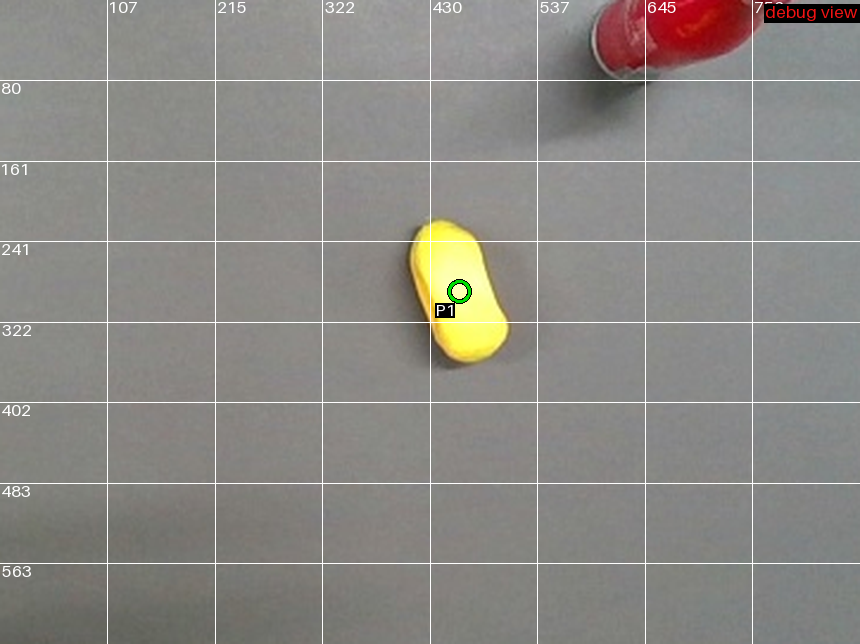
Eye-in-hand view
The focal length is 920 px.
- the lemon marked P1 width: 42 mm
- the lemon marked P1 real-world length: 88 mm
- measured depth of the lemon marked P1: 525 mm
